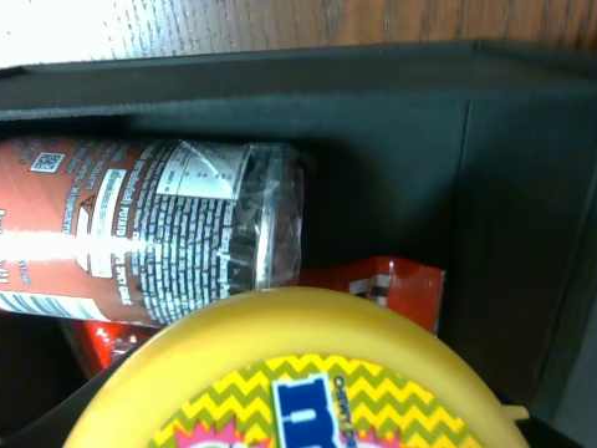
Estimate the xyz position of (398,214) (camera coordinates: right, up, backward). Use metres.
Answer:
(0.042, 0.004, -0.173)

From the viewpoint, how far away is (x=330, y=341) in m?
0.061

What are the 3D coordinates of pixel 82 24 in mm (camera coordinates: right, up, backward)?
(-82, 76, -149)

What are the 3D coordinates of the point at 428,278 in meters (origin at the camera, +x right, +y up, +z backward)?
(0.055, -0.023, -0.173)

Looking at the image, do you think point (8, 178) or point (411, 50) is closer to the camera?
point (8, 178)

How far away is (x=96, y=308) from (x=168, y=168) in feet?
0.157

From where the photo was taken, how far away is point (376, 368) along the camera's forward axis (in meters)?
0.059

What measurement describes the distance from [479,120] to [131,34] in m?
0.132

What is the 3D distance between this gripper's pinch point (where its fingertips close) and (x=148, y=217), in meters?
0.056

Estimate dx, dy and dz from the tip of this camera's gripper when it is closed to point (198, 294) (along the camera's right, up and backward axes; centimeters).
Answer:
(-2.5, 1.5, -1.8)

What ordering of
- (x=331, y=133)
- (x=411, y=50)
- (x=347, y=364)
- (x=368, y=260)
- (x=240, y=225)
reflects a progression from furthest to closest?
(x=368, y=260) → (x=331, y=133) → (x=411, y=50) → (x=240, y=225) → (x=347, y=364)

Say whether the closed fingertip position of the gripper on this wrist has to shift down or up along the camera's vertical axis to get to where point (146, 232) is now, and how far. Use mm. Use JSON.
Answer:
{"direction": "up", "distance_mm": 32}

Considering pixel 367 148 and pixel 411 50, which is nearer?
pixel 411 50

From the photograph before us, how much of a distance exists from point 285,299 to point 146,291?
65mm

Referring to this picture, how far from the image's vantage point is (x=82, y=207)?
0.373 feet

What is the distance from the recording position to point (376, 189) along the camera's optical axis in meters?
0.169

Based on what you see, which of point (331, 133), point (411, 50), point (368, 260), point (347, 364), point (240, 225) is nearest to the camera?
point (347, 364)

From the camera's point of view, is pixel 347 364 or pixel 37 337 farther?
pixel 37 337

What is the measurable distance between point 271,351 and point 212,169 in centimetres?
6.8

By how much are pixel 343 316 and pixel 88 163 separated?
96mm

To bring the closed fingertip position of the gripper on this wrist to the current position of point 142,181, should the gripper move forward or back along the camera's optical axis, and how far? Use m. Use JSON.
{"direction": "forward", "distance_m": 0.021}

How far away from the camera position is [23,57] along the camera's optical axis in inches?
6.13

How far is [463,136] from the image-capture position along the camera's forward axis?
6.12 inches

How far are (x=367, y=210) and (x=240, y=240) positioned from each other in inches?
3.11

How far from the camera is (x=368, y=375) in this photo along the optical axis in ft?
0.193

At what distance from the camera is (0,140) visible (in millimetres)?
127

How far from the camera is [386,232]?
177mm
